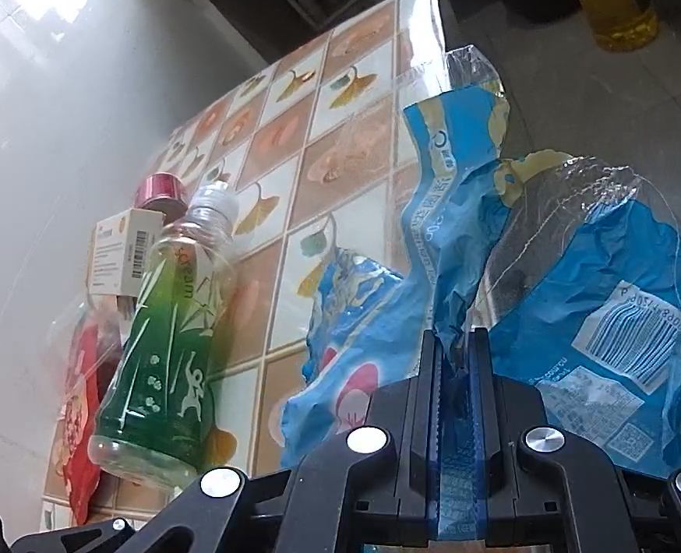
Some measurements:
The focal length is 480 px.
Query: Estimate the distance between the camera and the spot at pixel (365,1). Measure in centimeters. Round it. Just the number.
Result: 146
Query: From where this photo was taken, how far away is the spot at pixel (188,199)? Measure in centimeters. Round it. Just the number.
Result: 55
Query: Of the two, the spot at pixel (164,276) and the spot at pixel (635,245), which one is farther back?
Result: spot at pixel (164,276)
Query: Give an estimate of the distance between the spot at pixel (188,199) and the spot at pixel (288,331). Measure in centimeters. Round it. Just the number.
Result: 33
Query: Camera-to-spot at pixel (333,148) range? Measure in centimeters. Round it. Just the number.
Result: 37
Query: What's the z-distance of the spot at pixel (288,331) from the camera? Measure in centimeters. Round it. Just the number.
Result: 28
